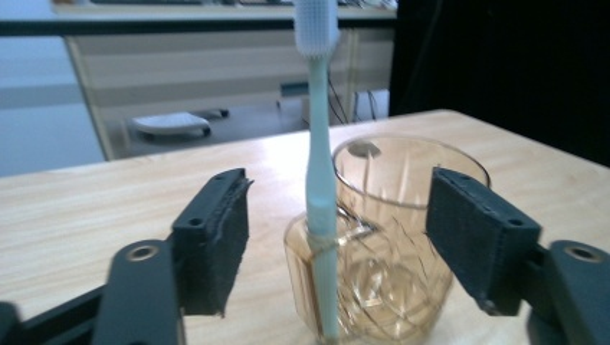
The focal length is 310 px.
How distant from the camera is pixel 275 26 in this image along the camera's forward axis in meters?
1.09

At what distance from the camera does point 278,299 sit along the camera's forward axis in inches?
8.11

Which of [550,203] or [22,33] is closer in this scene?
[550,203]

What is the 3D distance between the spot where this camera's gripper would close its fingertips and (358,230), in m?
0.04

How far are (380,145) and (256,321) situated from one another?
13.2 centimetres

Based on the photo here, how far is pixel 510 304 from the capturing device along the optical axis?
7.2cm

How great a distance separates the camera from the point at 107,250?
0.24m

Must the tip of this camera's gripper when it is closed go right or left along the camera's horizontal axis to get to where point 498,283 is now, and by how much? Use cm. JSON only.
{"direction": "right", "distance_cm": 3.4}

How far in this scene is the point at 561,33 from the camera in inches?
40.89

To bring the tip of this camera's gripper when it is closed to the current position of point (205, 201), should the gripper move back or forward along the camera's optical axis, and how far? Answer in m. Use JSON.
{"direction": "back", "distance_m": 0.034}

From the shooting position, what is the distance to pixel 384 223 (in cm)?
13.4

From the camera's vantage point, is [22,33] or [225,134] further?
[225,134]

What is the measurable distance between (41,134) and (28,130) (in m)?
0.04

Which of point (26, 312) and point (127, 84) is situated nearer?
point (26, 312)

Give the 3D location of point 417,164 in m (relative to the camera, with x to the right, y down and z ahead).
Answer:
(0.069, -0.005, 0.192)

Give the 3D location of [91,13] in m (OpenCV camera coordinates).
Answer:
(-0.715, -0.532, 1.034)

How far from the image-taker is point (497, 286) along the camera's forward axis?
7.1 centimetres

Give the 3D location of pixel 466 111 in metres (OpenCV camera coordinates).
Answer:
(0.728, -0.277, 1.402)

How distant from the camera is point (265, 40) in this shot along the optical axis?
53.94 inches

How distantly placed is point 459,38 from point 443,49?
3.31 inches

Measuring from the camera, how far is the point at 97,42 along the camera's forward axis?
113.9cm

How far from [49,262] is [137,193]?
0.323ft

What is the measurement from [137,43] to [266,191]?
1.18 metres

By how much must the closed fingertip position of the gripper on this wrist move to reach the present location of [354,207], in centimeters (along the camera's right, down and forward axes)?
(1.2, 0.8, 2.4)

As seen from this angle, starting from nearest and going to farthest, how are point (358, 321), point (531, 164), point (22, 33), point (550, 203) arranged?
point (358, 321), point (550, 203), point (531, 164), point (22, 33)

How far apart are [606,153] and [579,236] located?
105.6cm

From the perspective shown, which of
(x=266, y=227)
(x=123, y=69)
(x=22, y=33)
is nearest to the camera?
(x=266, y=227)
